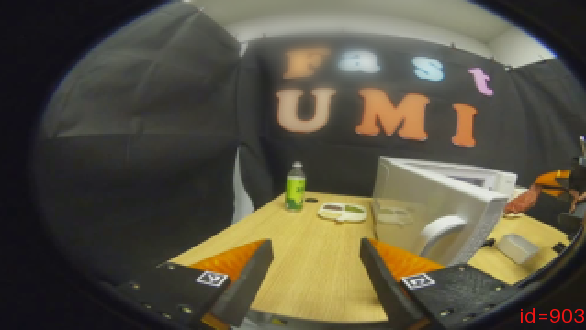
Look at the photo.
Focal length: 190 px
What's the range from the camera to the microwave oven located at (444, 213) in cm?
15.0
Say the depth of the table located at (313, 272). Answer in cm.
31.5
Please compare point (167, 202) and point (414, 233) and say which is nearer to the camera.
point (414, 233)
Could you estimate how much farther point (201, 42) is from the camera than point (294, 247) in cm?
35.1
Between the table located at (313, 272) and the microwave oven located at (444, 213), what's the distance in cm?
27.3
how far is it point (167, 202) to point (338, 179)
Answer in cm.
84.5
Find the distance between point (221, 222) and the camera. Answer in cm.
108.6
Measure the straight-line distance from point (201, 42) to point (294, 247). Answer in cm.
117.5
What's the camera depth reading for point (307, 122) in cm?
99.1
